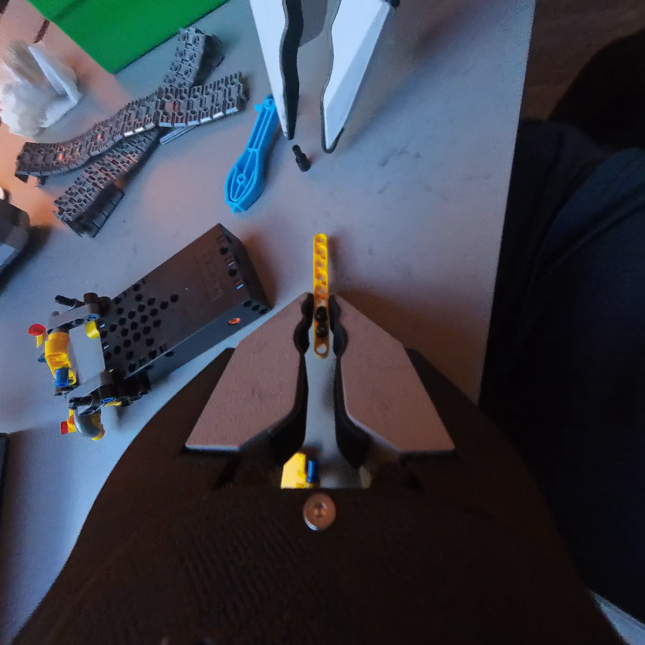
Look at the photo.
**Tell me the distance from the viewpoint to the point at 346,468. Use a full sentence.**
The point at 346,468 appears at a camera distance of 13.4cm.

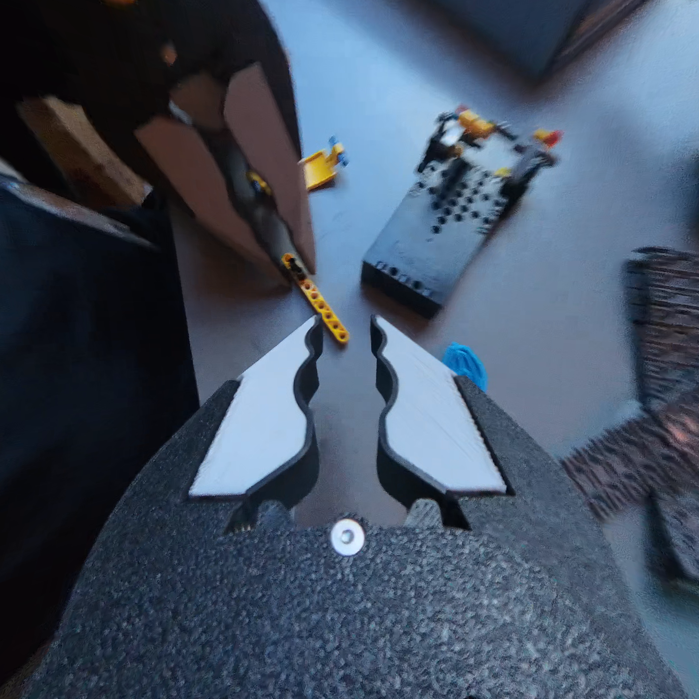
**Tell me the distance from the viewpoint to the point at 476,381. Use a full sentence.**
The point at 476,381 appears at a camera distance of 18.0cm.

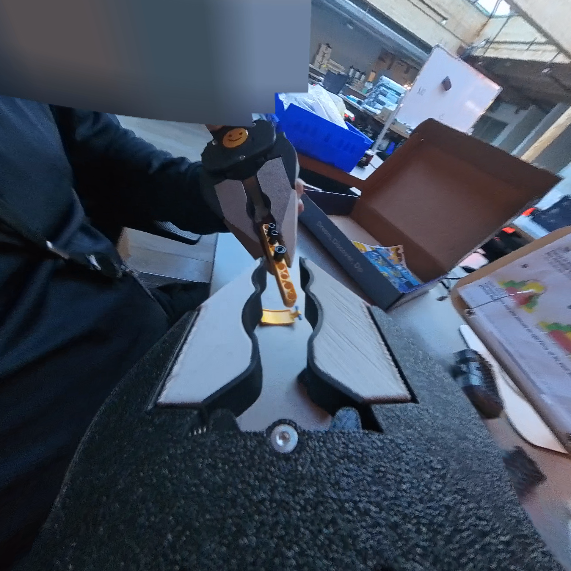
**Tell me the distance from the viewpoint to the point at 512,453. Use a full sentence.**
The point at 512,453 appears at a camera distance of 31.9cm.

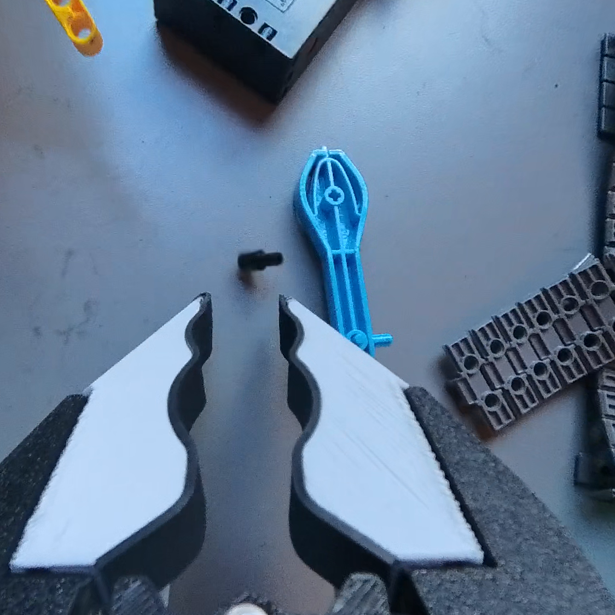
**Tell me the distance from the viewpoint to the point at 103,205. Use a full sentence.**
The point at 103,205 appears at a camera distance of 15.3cm.

